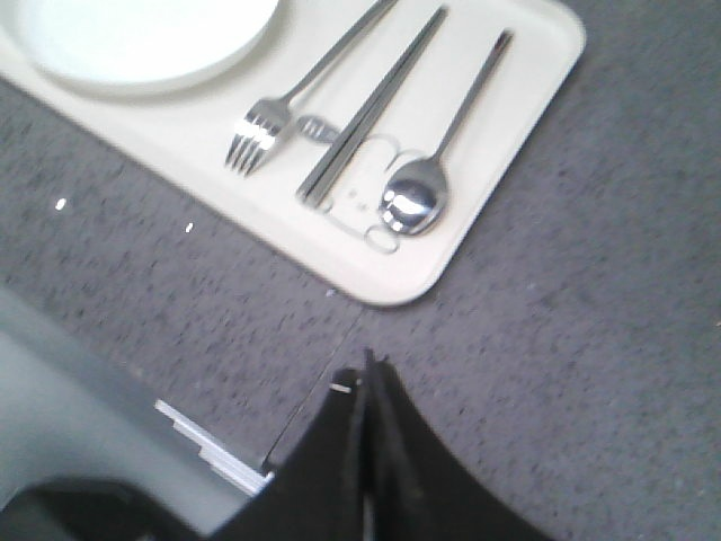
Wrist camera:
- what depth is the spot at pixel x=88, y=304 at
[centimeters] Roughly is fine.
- ~29 centimeters.
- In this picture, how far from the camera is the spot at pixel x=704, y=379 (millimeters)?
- ~293 millimeters.
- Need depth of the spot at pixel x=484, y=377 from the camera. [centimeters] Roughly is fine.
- ~29 centimeters.
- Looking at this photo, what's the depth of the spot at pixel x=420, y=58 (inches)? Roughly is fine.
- ~15 inches.
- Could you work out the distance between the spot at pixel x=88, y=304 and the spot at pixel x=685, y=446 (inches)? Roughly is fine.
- ~12 inches.
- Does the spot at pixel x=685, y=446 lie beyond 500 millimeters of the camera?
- No.
